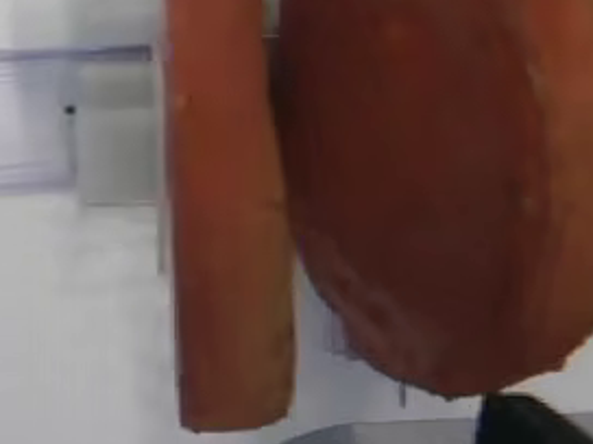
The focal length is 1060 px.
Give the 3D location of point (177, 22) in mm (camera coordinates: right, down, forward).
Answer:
(-18, -31, 162)

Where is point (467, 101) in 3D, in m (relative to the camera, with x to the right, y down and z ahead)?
(0.027, -0.020, 0.176)

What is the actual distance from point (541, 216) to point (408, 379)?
58 millimetres

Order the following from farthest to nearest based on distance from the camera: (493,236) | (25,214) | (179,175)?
(25,214) > (493,236) > (179,175)

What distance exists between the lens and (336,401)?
286 mm

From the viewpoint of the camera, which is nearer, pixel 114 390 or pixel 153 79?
pixel 153 79

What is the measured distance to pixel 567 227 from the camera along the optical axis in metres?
0.17

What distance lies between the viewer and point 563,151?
0.17 meters

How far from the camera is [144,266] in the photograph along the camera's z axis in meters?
0.26

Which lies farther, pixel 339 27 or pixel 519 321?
pixel 339 27

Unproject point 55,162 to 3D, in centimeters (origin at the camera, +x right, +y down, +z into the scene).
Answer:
(-5.7, -1.4, 25.1)

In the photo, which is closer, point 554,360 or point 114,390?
point 554,360

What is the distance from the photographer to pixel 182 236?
15.8 cm

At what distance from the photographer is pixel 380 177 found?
20.6 centimetres

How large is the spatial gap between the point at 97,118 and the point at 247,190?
6.1 cm

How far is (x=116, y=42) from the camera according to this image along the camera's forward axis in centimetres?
24.3

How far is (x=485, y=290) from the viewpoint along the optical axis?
0.18 m

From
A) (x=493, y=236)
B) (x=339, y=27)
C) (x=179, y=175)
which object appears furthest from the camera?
(x=339, y=27)

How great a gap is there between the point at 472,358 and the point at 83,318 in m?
0.11

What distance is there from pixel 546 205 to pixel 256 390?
53 millimetres

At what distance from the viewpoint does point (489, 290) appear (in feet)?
0.60

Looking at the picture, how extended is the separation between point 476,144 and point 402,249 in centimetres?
3.3
